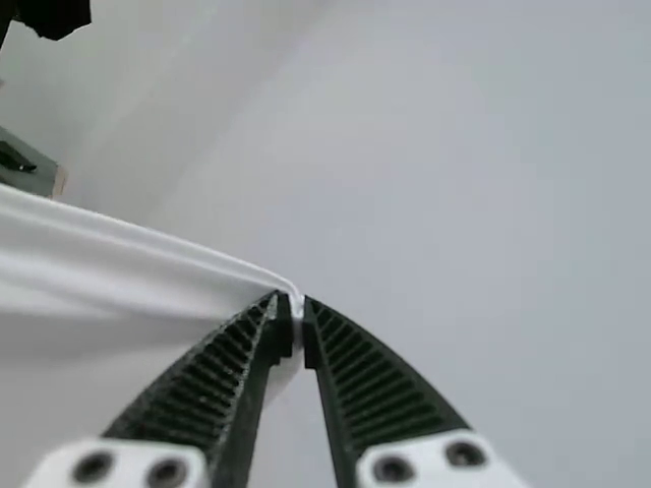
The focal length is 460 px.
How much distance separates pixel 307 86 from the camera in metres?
0.716

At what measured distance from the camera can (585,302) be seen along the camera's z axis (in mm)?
434

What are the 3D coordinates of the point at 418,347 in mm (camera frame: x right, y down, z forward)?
(109, 120, 509)

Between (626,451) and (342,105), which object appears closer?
(626,451)

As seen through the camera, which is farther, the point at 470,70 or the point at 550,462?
the point at 470,70

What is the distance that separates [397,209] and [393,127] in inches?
4.60

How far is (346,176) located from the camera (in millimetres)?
629

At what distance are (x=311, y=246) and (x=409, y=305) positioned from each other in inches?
6.46

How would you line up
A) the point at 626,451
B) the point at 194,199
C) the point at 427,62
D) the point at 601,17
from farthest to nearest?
the point at 194,199
the point at 427,62
the point at 601,17
the point at 626,451

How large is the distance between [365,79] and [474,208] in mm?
261

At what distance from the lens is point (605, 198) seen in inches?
17.70

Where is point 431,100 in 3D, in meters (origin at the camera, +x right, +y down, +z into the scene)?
(0.143, -0.175, 0.589)

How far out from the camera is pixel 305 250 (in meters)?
0.631

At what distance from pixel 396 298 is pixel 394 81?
297mm

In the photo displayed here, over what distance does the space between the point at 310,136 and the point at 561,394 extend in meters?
0.457

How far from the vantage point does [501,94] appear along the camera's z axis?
53.9 centimetres

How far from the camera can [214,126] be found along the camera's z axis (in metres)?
0.813

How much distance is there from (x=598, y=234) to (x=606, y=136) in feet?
0.336

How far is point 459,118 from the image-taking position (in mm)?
560

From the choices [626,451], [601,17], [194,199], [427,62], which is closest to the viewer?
[626,451]

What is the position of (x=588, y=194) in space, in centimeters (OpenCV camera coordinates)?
(26.6, -4.3, 45.9)

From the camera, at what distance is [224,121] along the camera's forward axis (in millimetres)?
802

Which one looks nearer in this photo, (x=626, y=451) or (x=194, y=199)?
(x=626, y=451)
